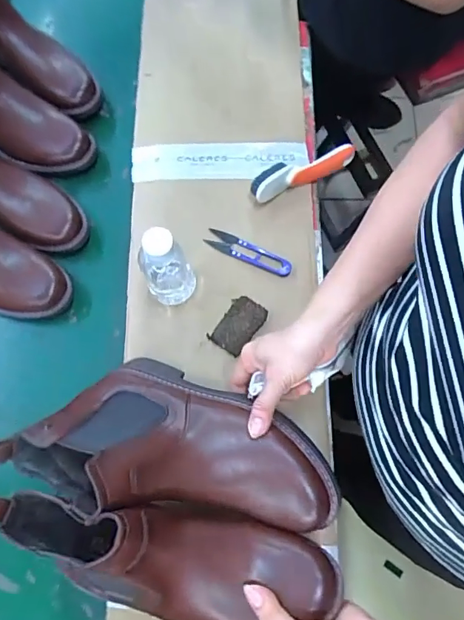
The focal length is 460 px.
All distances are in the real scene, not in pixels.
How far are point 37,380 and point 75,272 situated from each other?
0.152 metres

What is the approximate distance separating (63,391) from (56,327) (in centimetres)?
8.6

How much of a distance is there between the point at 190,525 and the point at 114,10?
124.8 cm

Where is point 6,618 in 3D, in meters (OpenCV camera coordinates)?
(-0.255, 0.349, 0.529)

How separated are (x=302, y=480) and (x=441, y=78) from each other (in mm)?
680

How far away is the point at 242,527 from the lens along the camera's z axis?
42.6 centimetres

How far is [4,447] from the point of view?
15.72 inches

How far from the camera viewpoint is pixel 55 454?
1.400 feet

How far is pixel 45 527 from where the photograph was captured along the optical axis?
41.0 centimetres

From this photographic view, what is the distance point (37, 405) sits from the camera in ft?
1.975

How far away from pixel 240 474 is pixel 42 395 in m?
0.303

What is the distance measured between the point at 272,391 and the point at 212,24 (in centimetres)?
59.4

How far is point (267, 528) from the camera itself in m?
0.424

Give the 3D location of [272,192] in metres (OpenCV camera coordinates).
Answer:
(0.054, -0.156, 0.603)

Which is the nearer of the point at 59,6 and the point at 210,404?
the point at 210,404

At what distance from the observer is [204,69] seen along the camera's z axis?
71.6cm

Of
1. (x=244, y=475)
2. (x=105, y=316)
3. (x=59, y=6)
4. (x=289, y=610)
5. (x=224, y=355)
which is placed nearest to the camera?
(x=289, y=610)

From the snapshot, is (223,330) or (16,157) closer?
(223,330)

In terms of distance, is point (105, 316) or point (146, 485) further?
point (105, 316)

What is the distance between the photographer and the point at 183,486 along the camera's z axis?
0.415 meters

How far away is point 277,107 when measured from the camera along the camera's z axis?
744 millimetres

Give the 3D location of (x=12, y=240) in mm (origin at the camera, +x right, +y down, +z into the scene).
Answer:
(-283, -90, 590)

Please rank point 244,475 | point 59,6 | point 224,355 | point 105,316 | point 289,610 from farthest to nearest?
point 59,6 → point 105,316 → point 224,355 → point 244,475 → point 289,610
